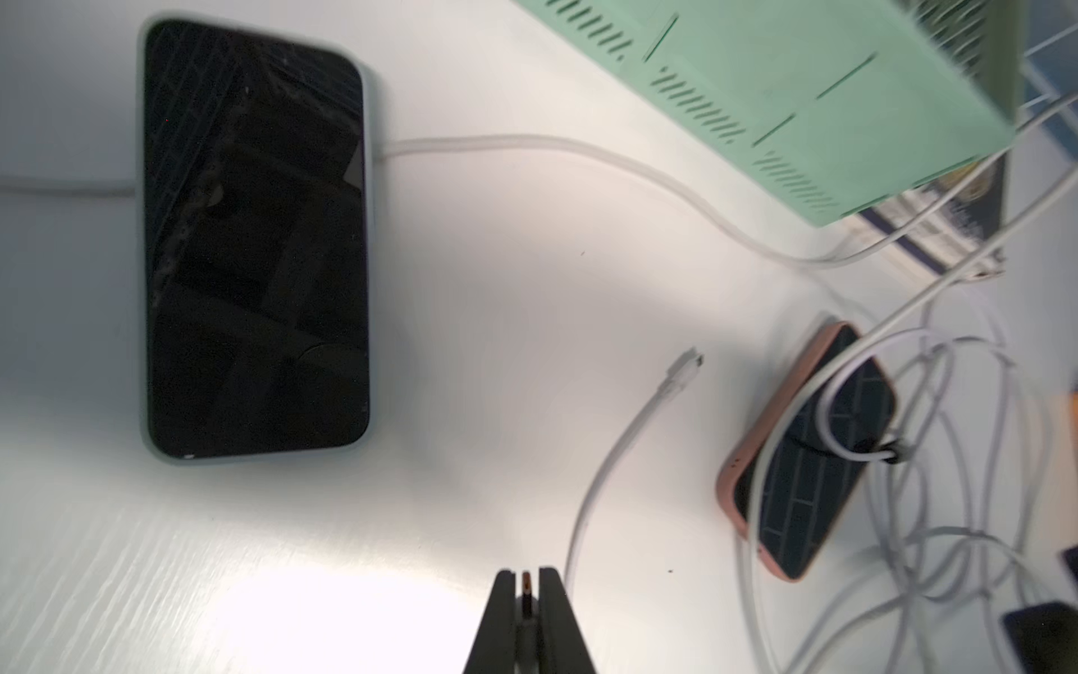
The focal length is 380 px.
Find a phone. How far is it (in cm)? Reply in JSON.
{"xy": [256, 153], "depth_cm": 13.3}
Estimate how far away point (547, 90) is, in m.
0.192
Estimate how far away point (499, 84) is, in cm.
18.3
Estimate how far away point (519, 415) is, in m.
0.172
